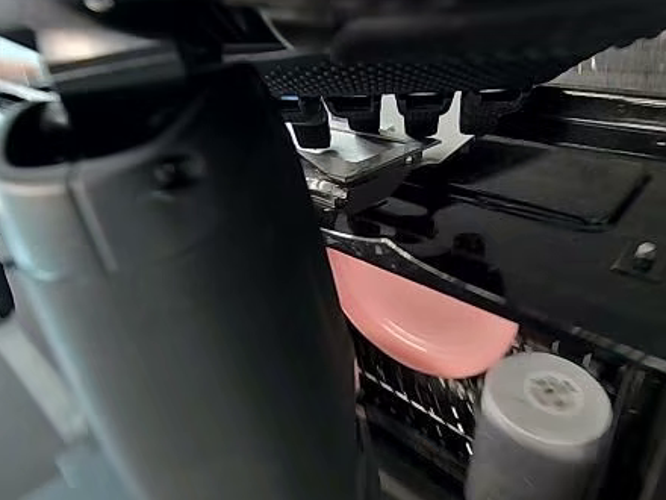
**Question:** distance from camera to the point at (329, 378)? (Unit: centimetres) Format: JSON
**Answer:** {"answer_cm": 7.2}

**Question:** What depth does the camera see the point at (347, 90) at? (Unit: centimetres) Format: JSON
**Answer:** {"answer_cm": 8.5}

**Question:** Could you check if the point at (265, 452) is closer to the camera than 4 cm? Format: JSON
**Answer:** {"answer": false}

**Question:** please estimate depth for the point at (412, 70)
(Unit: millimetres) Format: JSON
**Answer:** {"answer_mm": 76}

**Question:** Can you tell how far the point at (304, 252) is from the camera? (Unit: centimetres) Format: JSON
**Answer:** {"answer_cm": 6.7}

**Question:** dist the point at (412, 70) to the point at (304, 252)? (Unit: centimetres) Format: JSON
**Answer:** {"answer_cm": 3.7}

